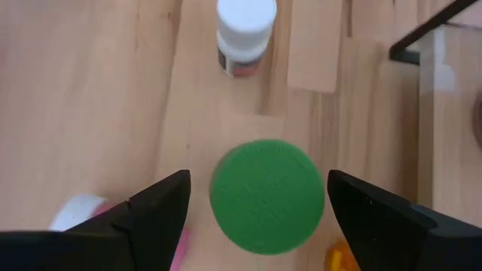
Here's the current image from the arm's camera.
What's the distance between the gripper's fingertips and the green screw cap at (266, 195)? A rough figure will do. Reply in plain English.
About 2 cm straight-line.
